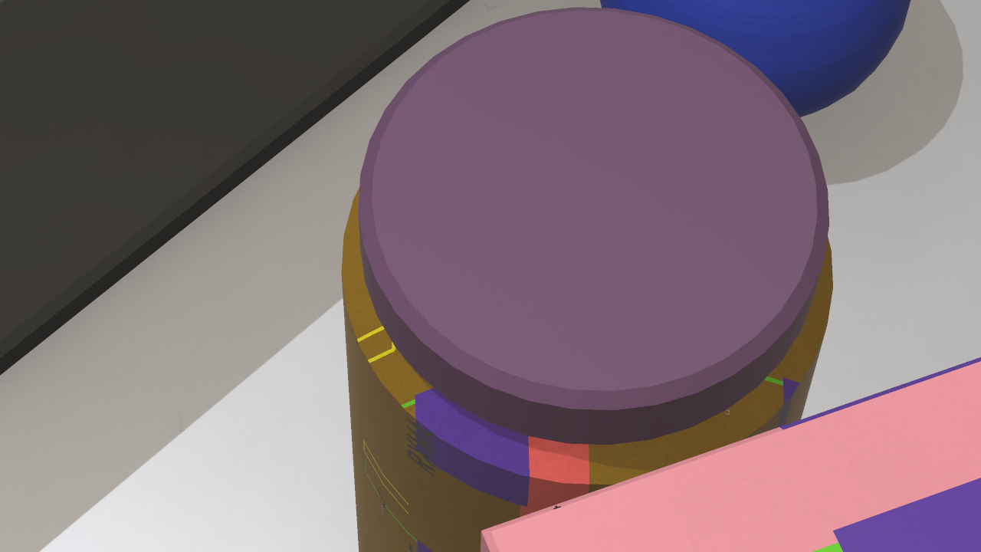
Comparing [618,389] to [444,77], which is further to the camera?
[444,77]

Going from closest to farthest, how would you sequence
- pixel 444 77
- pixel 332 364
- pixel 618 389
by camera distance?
pixel 618 389
pixel 444 77
pixel 332 364

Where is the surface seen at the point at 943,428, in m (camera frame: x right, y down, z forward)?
(0.050, 0.017, 0.283)

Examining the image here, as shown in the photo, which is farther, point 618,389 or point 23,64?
point 23,64

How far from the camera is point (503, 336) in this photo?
36.1cm

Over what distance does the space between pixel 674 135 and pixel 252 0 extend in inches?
7.93

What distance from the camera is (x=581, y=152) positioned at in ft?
1.23

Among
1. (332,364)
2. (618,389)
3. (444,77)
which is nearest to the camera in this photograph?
(618,389)

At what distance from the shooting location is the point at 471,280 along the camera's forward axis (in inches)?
14.37

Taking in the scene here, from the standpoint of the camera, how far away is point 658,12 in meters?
0.52

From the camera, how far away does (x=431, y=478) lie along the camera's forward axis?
0.39m

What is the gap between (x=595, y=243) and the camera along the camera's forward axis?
1.209ft

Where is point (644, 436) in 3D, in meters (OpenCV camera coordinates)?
(0.022, 0.023, 0.366)

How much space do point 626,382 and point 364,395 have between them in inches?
2.11

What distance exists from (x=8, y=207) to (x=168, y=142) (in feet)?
0.12

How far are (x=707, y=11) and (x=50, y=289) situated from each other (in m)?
0.14

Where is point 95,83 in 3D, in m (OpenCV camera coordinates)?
(-0.084, -0.041, 0.547)

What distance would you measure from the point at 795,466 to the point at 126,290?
10.90 inches

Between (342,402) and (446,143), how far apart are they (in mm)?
154

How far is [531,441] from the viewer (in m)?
0.37

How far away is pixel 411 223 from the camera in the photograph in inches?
14.55

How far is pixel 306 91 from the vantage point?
1.796 ft
